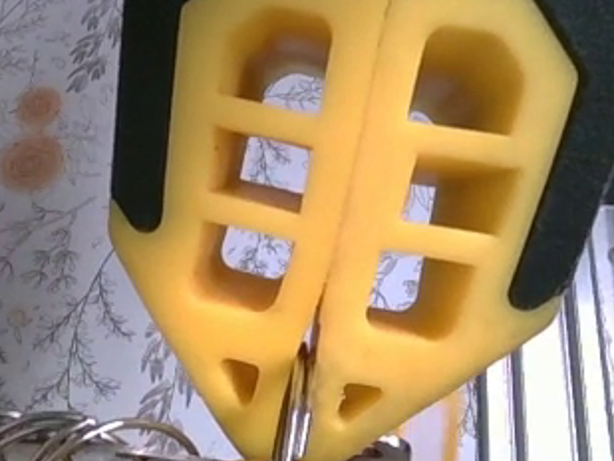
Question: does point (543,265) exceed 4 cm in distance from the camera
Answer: yes

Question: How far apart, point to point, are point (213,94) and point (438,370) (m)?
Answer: 0.041 m

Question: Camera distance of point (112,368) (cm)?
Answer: 39.1 cm

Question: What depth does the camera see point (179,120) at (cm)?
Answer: 8.3 cm

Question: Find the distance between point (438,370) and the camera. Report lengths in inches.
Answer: 3.6 in

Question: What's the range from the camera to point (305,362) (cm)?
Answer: 9.6 cm

